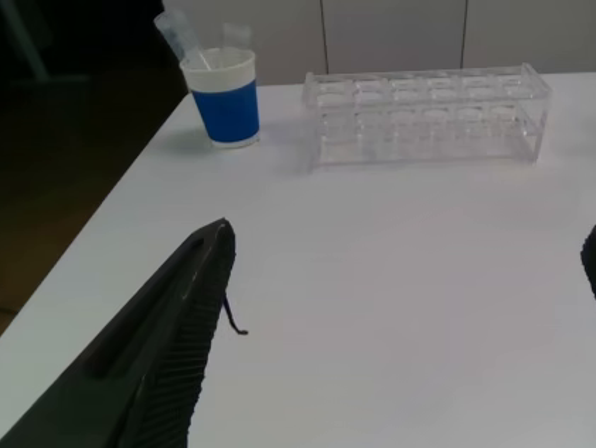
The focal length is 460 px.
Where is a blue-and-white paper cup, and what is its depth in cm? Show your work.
Position in the image: (224, 85)
Opposite edges: (217, 48), (224, 147)
Apparent span = √((224 − 217)² + (147 − 48)²) = 99 px
Real span ≈ 10.7 cm
Depth = focal length × real span / apparent span = 460 × 10.7 / 99 = 49.7 cm
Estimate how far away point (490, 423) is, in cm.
26.0
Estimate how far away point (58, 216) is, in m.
1.820
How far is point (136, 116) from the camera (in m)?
2.463
